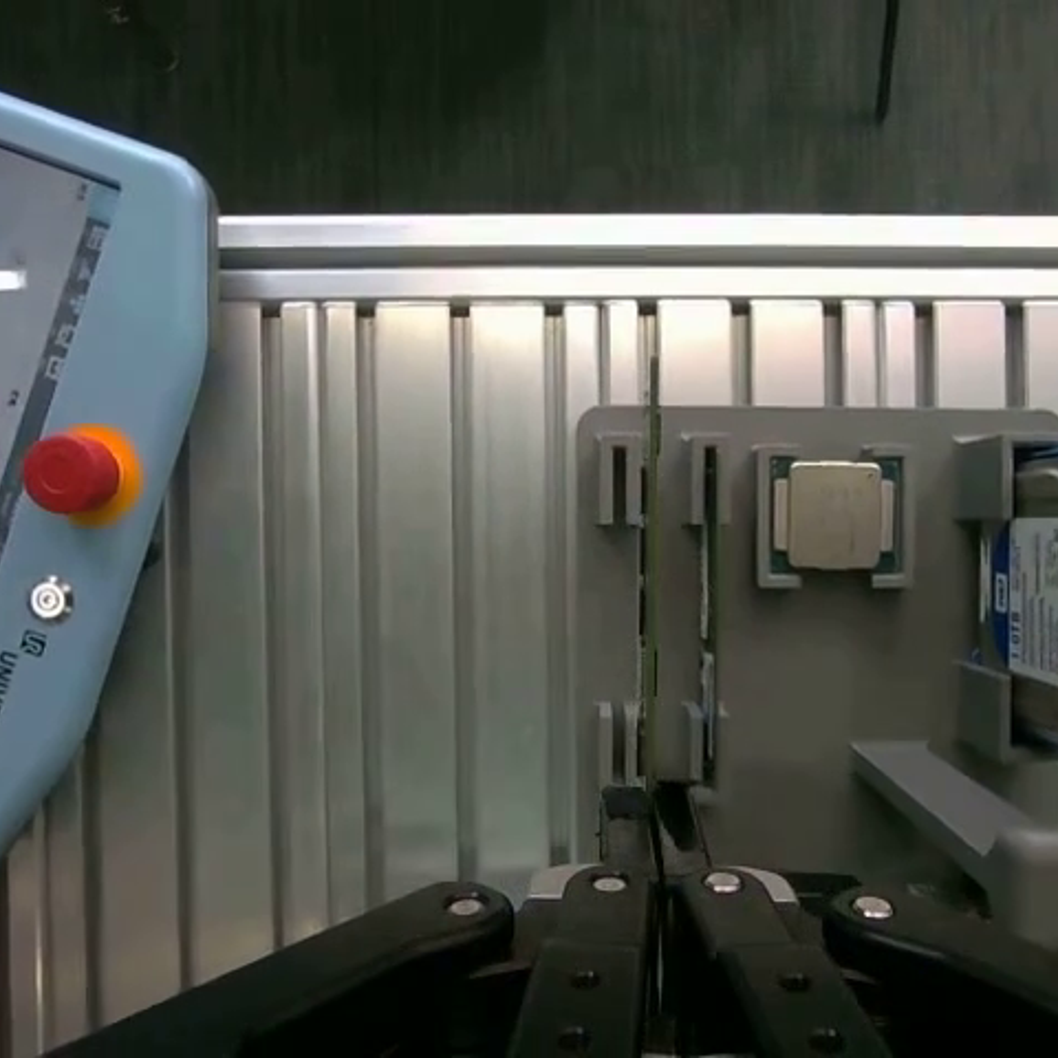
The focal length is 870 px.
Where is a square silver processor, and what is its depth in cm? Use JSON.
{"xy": [834, 508], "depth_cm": 35.1}
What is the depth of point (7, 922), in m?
0.366
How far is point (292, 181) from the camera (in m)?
1.197
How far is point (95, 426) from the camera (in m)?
0.321
